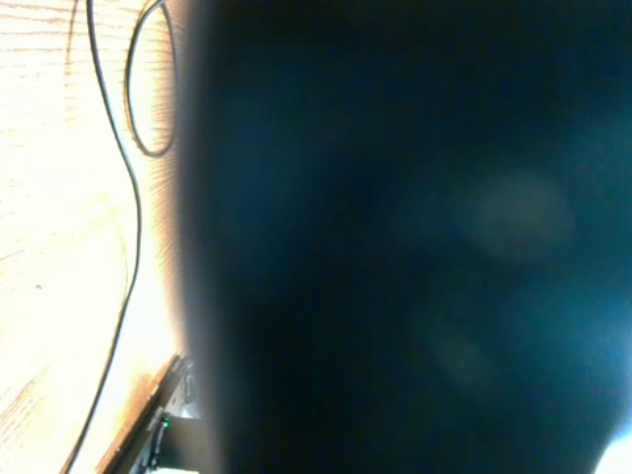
Point <58, 435> has a depth from the camera of 0.382 meters.
Between point <69, 140> and point <94, 238>, the nearer to the camera turns out to be point <69, 140>.
The straight-line distance between point <80, 216> and point <94, 238> is 0.033 meters.
From the lens, point <52, 419> is about 0.368 meters away.
